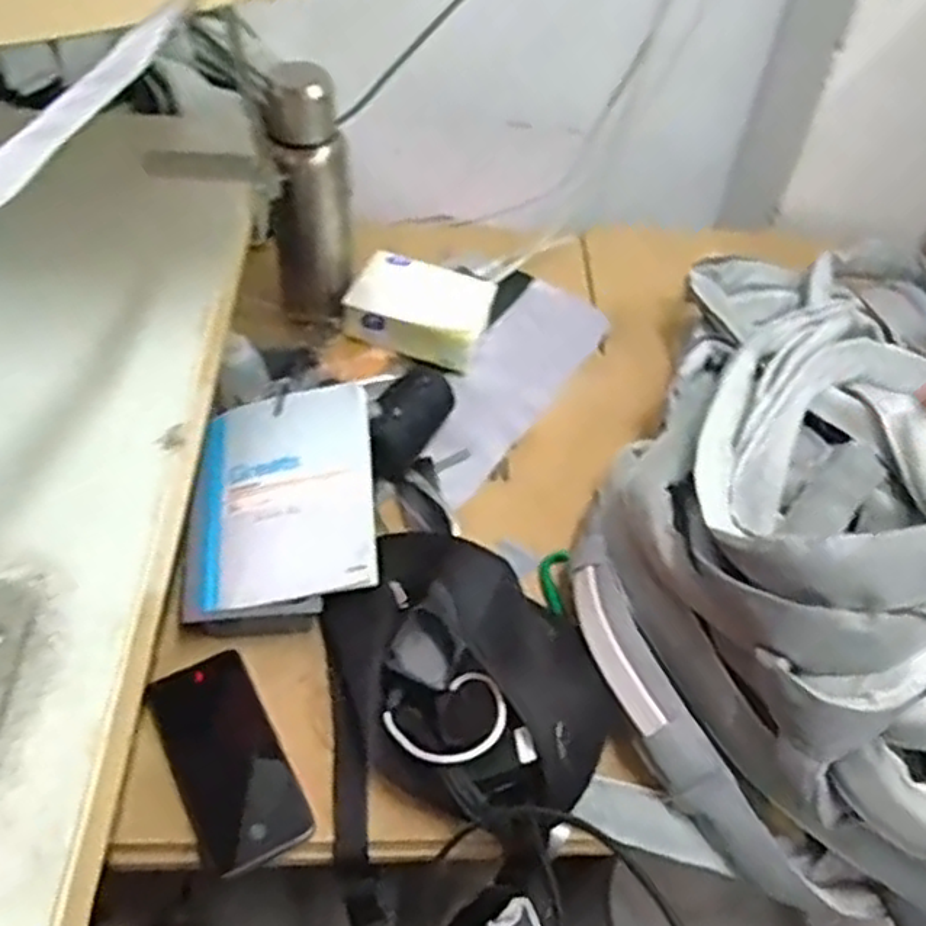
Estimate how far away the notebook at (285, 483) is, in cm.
74.8
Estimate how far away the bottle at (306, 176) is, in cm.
86.2
